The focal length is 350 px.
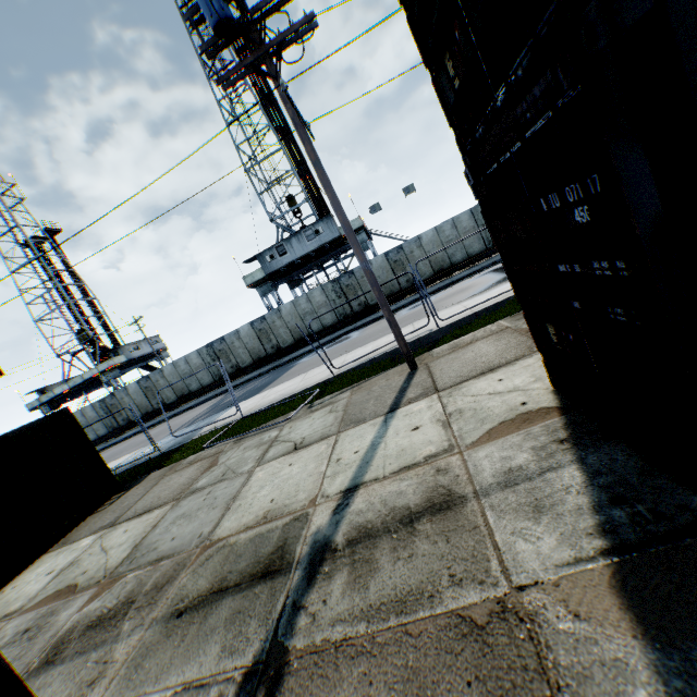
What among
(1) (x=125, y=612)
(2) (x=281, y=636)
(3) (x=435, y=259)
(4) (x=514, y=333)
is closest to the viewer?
(2) (x=281, y=636)

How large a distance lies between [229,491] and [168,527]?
1.20 m

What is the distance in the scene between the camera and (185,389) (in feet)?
91.2

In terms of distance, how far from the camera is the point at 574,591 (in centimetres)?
226

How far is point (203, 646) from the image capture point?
3.32 meters

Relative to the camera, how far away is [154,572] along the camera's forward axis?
5.08 metres

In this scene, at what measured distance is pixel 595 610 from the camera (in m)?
2.12

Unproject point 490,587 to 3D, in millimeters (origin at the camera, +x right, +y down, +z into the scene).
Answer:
(1039, 1747, 2547)

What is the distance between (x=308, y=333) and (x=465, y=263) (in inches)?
468

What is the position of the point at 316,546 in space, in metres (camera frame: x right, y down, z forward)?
(-0.36, 2.22, 3.91)

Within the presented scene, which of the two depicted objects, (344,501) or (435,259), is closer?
(344,501)

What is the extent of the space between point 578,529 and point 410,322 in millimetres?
13148

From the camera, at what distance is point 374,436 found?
5.87 m

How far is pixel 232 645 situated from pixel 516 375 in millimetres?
4928

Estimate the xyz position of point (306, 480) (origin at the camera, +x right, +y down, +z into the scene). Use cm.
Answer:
(-66, 209, 551)

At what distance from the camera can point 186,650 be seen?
337 cm

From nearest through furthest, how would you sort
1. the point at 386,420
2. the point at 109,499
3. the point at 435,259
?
the point at 386,420, the point at 109,499, the point at 435,259

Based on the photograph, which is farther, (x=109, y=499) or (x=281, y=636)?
(x=109, y=499)

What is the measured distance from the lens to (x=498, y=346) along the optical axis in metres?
7.03

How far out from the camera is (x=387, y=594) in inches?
114

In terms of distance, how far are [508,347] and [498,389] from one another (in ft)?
5.63

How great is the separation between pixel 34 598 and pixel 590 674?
28.3ft

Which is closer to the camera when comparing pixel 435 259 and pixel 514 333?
pixel 514 333
